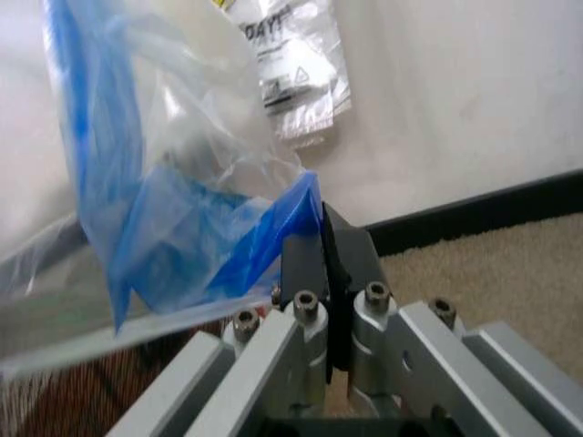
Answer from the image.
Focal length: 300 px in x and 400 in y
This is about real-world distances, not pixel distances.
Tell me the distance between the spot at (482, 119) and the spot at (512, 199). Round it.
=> Roughly 10 cm
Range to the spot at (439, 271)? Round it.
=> Roughly 42 cm
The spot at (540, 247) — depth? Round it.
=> Roughly 39 cm
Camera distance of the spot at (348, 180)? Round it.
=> Roughly 48 cm
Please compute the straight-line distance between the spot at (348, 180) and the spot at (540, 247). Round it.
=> Roughly 27 cm
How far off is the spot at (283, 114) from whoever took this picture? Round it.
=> Roughly 39 cm
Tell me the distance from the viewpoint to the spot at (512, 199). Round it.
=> Roughly 44 cm
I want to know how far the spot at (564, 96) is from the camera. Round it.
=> Roughly 39 cm
